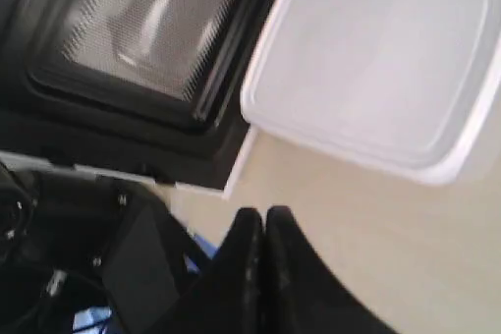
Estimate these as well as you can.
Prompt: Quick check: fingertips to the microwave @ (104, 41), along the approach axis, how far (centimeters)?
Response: 25.5 cm

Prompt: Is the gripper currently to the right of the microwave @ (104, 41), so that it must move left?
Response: yes

